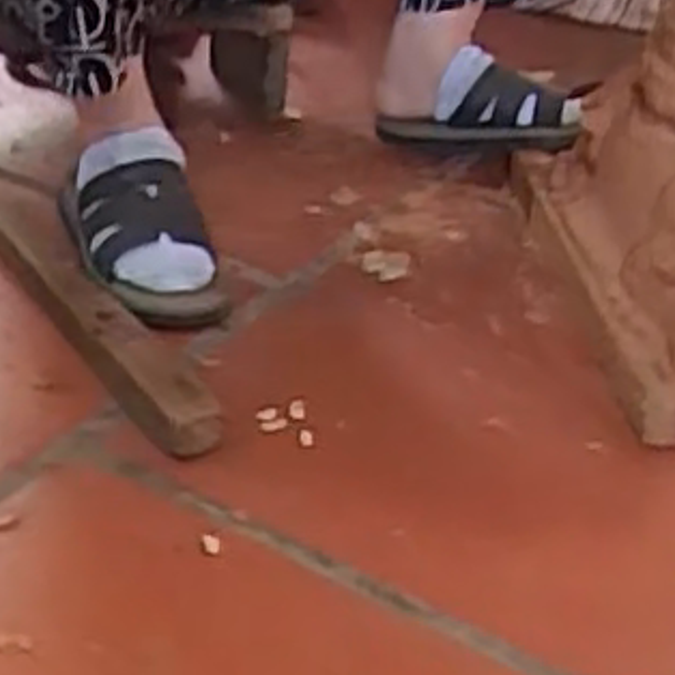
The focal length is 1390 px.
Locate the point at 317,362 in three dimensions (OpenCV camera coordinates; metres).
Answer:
(-0.014, 0.017, 0.995)

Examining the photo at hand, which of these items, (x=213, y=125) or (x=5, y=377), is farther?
(x=213, y=125)

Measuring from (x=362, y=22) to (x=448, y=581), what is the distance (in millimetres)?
890

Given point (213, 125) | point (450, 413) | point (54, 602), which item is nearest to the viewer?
point (54, 602)

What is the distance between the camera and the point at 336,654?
0.76 m

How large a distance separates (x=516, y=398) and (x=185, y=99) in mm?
523

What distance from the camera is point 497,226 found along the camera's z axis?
117.7cm

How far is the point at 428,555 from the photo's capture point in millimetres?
841

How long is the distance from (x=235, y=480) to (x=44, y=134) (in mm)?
492

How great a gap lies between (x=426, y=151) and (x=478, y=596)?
1.847ft

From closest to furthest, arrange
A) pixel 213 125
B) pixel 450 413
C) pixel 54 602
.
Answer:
pixel 54 602 → pixel 450 413 → pixel 213 125

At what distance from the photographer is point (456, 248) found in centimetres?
115.4

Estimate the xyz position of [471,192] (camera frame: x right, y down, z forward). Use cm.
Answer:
(12.0, -13.0, 123.8)

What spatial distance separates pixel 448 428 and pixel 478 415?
2.7 cm

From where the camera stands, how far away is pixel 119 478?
0.89m

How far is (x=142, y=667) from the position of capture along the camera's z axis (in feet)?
2.48

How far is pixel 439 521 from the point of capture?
87.1 centimetres

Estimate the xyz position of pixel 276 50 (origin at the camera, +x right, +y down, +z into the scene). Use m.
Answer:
(-0.056, -0.265, 1.277)

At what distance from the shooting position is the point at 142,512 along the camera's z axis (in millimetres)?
869

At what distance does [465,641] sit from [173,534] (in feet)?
0.63

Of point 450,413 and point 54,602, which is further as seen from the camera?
point 450,413

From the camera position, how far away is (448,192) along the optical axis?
1234 mm
